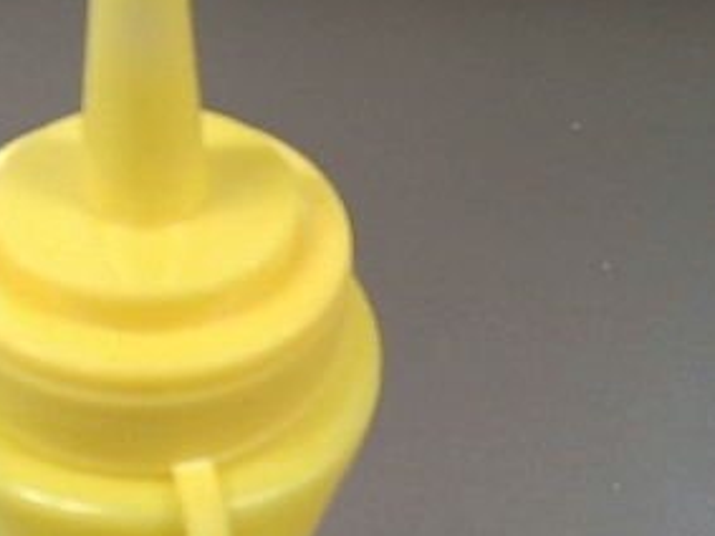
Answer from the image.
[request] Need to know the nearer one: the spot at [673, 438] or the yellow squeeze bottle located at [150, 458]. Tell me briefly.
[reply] The yellow squeeze bottle located at [150, 458], I think.
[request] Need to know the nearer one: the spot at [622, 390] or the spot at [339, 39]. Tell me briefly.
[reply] The spot at [622, 390], I think.
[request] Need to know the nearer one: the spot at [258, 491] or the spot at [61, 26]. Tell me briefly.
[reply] The spot at [258, 491], I think.
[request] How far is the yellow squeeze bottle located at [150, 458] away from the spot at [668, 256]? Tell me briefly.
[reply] roughly 11 inches
